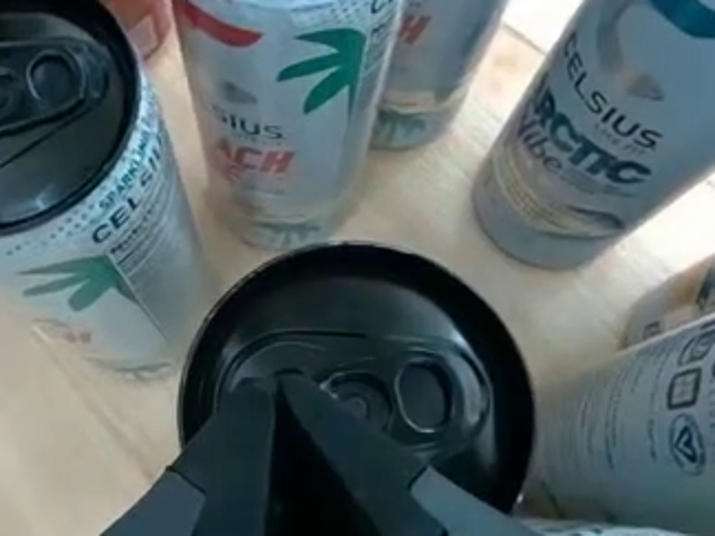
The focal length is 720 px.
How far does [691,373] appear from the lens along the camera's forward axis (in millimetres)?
142

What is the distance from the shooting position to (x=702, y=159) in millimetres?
197

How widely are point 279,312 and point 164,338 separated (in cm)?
10.0

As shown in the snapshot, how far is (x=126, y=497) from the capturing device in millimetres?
287

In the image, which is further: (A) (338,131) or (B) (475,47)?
(B) (475,47)

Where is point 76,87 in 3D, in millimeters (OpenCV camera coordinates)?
(-50, -32, 122)

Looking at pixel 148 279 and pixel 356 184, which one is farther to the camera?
pixel 356 184

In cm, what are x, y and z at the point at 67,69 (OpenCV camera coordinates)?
(-5.2, -3.6, 12.4)

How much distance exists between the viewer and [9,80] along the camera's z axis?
0.121 meters

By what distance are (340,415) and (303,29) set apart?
8.5 centimetres

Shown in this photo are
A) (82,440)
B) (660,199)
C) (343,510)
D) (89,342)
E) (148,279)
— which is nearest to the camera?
(343,510)

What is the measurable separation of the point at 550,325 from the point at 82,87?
21.0cm

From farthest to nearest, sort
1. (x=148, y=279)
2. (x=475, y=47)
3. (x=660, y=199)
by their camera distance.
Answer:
1. (x=475, y=47)
2. (x=660, y=199)
3. (x=148, y=279)

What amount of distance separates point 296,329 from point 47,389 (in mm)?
219

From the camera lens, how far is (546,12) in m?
0.376

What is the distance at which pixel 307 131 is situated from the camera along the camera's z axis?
0.186 m

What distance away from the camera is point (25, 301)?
0.138 meters

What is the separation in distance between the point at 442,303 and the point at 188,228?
0.076 metres

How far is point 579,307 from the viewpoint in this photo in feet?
0.950

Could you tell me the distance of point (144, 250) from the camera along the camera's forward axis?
0.483ft

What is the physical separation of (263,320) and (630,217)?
15.0 cm

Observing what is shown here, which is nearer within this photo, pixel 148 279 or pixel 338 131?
pixel 148 279

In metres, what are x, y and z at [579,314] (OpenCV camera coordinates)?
(0.081, 0.018, 0.289)
